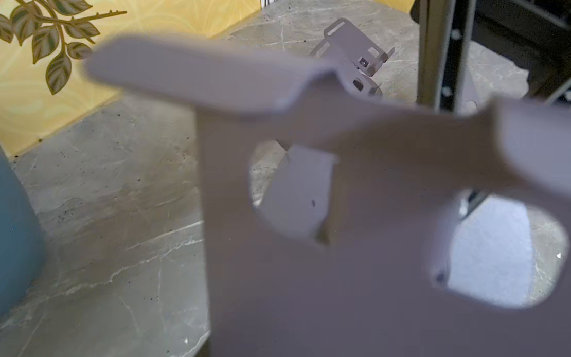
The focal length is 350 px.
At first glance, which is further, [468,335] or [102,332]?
[102,332]

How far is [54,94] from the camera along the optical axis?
1.386ft

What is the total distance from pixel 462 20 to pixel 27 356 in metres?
0.34

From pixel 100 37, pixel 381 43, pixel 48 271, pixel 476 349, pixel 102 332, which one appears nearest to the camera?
pixel 476 349

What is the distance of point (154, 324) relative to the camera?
11.76 inches

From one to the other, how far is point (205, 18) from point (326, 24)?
7.78 inches

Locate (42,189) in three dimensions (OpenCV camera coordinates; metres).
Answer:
(-0.225, 0.006, 0.373)

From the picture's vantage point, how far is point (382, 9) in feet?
2.03

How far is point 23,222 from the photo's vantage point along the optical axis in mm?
289

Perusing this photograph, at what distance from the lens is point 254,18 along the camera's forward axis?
582 mm

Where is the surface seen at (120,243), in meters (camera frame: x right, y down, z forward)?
(-0.140, 0.050, 0.339)

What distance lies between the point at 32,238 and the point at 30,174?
4.13 inches

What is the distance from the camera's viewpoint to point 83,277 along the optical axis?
32.2 cm

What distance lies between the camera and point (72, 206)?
36.2 cm

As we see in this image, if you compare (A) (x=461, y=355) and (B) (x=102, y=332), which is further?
(B) (x=102, y=332)

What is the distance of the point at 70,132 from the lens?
41.9cm

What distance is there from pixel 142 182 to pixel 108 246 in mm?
66
